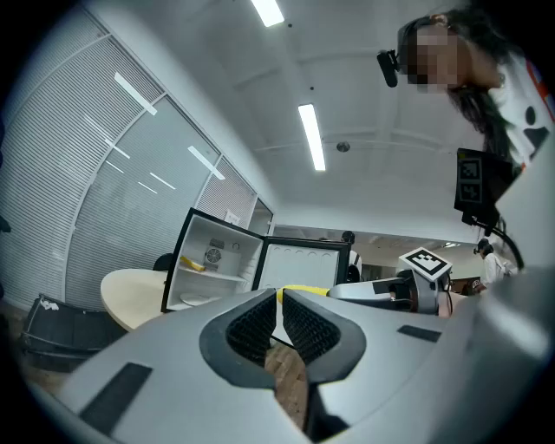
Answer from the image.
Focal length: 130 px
Going by depth from the camera, is the spot at pixel (240, 147) the nearer one relative to the spot at pixel (288, 275)? Reply YES or NO.
NO
What's the straight distance from the spot at pixel (178, 236) over to the spot at pixel (241, 139)?
1.86 m
How far off is the spot at pixel (183, 160) from whoever took this picture?
1.23 m
the depth at the spot at pixel (252, 122)?
2.22 m
Find the real distance, not the image one, between the spot at pixel (252, 122) and the spot at pixel (183, 160).
1.73 m
For this image, determine the depth of the spot at pixel (241, 139).
2.04 m
